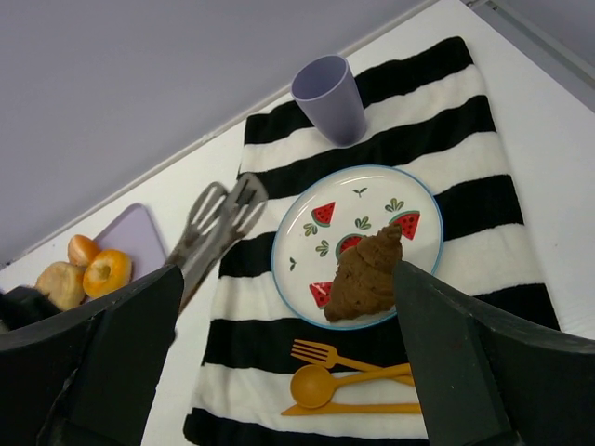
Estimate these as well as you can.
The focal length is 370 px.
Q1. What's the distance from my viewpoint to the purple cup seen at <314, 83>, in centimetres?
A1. 48.0 centimetres.

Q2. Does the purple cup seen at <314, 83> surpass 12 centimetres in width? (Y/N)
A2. N.

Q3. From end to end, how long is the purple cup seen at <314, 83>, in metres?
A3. 0.117 metres.

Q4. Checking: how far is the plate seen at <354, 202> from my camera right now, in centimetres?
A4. 45.3 centimetres.

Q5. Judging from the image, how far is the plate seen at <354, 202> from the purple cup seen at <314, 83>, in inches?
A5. 6.6 inches.

